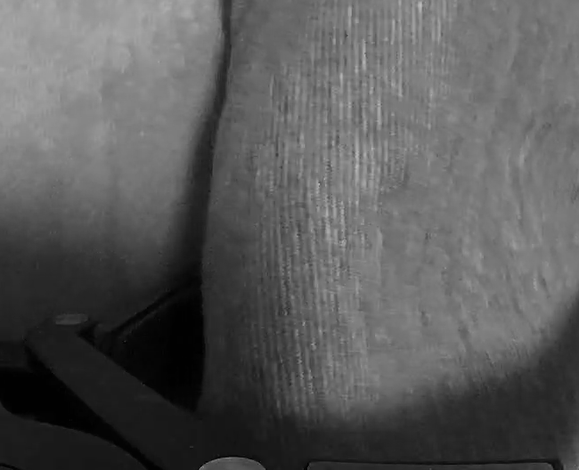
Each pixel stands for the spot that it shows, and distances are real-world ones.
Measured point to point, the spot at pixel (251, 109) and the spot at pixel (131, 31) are 4.7 centimeters apart.
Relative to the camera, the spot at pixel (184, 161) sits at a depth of 13.9 centimeters.
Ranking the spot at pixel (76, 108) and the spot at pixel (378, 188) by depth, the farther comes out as the spot at pixel (76, 108).
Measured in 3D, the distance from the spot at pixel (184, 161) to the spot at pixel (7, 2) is 5.2 centimeters.
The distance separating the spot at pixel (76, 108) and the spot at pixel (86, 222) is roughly 2.4 centimeters.
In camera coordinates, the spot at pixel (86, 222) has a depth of 12.4 centimeters.
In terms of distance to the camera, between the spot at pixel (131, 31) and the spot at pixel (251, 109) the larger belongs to the spot at pixel (131, 31).
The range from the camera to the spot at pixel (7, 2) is 12.7 centimeters.
